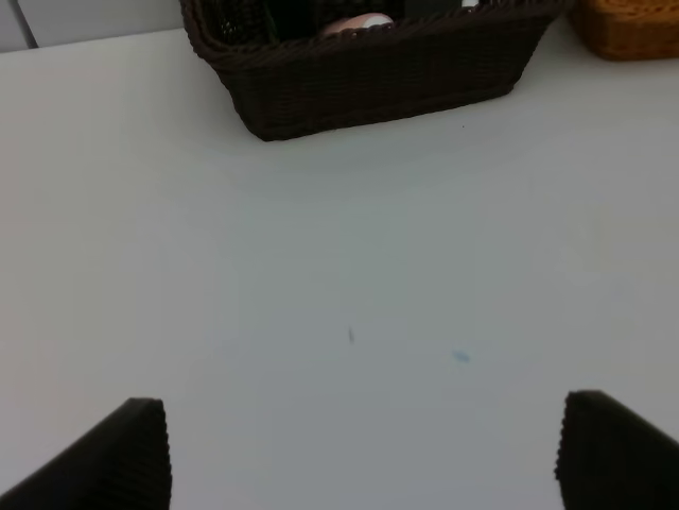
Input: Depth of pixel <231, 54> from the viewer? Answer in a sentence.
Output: It's 424 mm away.
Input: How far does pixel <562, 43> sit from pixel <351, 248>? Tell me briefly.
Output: approx 319 mm
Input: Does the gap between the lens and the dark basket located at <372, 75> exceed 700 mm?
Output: no
